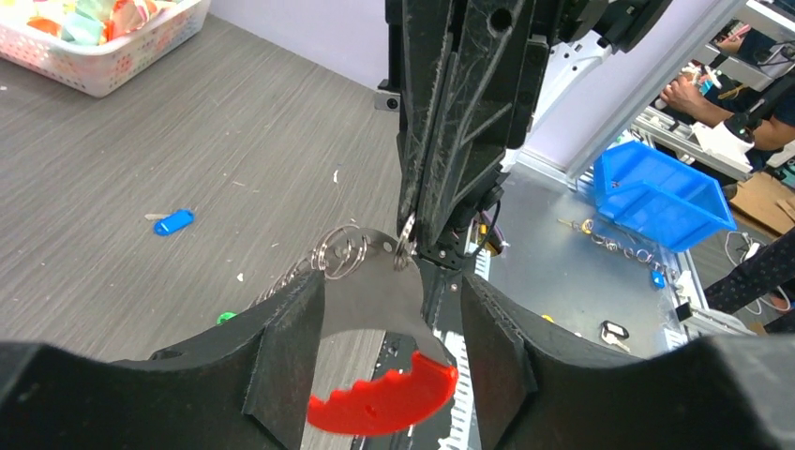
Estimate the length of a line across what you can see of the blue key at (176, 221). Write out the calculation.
Actual size ≈ 5.0 cm
Edge pixels: (154, 232), (193, 213)
Size in the image = √((193 − 154)² + (232 − 213)²) = 43 px
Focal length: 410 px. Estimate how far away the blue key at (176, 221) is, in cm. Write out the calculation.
Distance from the camera = focal length × actual size ÷ size in the image = 410 × 5.0 ÷ 43 = 47.7 cm
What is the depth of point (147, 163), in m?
0.545
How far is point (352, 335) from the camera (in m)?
0.495
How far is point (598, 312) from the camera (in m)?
0.662
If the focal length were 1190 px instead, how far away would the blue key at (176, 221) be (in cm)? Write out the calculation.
Distance from the camera = focal length × actual size ÷ size in the image = 1190 × 5.0 ÷ 43 = 138.4 cm
